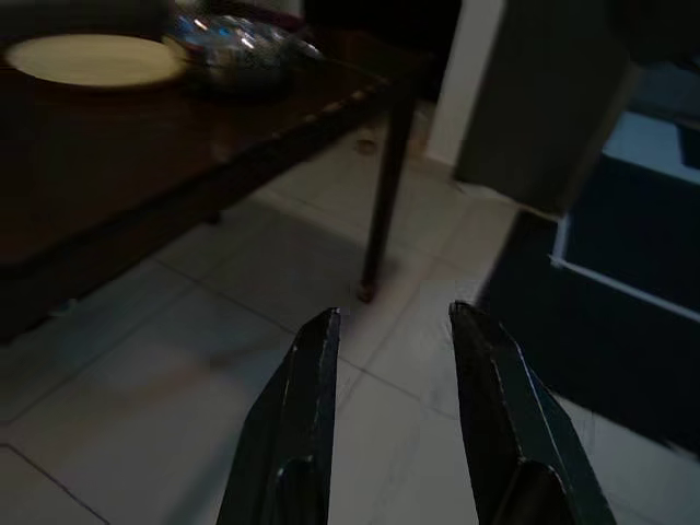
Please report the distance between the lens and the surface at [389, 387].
104 cm
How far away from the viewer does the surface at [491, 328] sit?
9 cm
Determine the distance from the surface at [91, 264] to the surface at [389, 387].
80 cm
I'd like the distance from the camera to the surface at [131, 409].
89 cm
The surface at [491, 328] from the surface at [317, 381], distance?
4 cm
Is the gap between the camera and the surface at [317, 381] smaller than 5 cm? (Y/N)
N
